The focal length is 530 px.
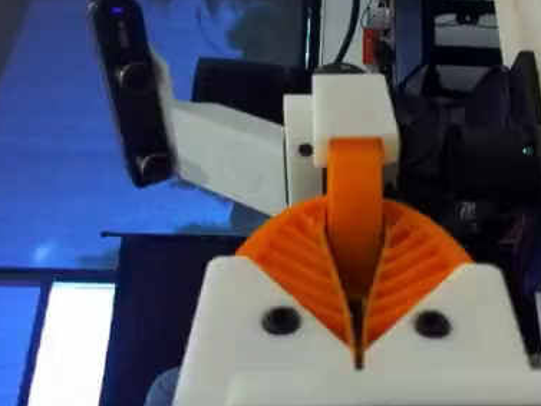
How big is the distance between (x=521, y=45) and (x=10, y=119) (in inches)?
117.56

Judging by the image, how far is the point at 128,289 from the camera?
6.623 ft

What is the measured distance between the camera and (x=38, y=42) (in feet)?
10.104

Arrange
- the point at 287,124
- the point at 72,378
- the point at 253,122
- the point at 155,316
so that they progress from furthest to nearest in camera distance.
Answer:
the point at 72,378, the point at 155,316, the point at 253,122, the point at 287,124

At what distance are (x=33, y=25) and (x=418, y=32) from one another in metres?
2.817

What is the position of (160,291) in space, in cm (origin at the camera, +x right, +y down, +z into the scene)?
(-39.3, 32.1, 200.2)

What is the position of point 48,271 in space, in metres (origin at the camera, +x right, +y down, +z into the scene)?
(-1.062, 0.329, 2.743)

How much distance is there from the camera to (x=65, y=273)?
2.730 metres

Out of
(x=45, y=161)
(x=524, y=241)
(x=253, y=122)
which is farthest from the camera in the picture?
(x=45, y=161)

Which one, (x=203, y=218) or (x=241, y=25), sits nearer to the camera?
(x=203, y=218)

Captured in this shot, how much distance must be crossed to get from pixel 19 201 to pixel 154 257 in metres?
1.171

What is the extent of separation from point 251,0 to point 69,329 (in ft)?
6.517

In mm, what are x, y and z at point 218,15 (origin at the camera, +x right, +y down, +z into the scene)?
(-292, -1084, 3042)

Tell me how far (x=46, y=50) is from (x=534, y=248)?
3156mm

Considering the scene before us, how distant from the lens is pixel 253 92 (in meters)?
0.349

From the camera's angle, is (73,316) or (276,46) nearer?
(73,316)

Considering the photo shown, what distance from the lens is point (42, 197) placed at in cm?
284.0

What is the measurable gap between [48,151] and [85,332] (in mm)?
958

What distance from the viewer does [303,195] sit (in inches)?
10.89

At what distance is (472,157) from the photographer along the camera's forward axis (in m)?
0.390

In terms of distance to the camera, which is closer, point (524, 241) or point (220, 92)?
point (220, 92)

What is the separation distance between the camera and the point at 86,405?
8.348 ft

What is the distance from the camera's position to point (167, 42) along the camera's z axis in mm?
3029
